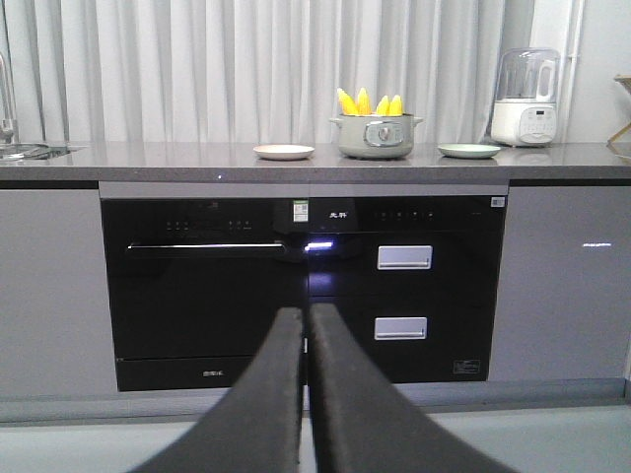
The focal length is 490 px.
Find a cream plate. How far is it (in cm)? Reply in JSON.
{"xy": [284, 152], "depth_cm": 147.5}
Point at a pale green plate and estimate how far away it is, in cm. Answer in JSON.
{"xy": [469, 151], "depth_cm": 151.9}
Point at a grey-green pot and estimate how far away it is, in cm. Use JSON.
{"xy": [376, 136], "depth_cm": 144.9}
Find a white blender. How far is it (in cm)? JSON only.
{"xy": [525, 97], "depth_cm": 187.0}
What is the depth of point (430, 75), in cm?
192.7
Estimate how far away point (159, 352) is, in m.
1.476
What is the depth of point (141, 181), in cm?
134.8
